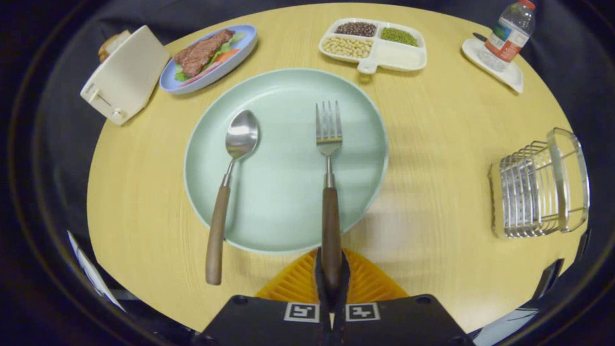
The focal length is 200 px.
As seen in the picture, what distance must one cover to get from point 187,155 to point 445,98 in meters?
0.315

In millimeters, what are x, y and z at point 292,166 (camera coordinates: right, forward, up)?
(-14, 193, 7)

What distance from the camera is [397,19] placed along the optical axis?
0.273 meters

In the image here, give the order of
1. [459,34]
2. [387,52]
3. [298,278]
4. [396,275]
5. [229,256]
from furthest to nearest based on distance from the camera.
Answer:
[459,34] → [387,52] → [229,256] → [396,275] → [298,278]

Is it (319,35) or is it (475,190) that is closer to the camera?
(475,190)

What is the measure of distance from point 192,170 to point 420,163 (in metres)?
0.233

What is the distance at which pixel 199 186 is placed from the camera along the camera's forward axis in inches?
7.28

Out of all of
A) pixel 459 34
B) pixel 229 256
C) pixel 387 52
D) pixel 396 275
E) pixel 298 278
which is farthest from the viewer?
pixel 459 34

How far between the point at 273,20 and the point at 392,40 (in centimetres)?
28.9

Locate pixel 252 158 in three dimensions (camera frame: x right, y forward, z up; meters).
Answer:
(-0.057, 0.203, 0.017)

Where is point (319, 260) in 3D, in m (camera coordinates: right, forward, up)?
(0.005, 0.117, -0.064)

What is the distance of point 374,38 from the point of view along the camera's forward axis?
8.83 inches

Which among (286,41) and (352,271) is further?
(286,41)

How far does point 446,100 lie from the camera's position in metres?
0.193

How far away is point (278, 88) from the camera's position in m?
0.220

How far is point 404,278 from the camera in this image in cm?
14.3

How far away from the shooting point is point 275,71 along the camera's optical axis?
0.209m

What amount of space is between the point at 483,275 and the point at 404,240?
0.116 meters

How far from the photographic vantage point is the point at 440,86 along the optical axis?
0.660ft

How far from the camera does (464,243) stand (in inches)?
5.50

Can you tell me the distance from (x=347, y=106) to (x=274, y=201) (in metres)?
0.130

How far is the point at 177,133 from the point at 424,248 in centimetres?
34.0

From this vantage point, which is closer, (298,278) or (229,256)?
(298,278)
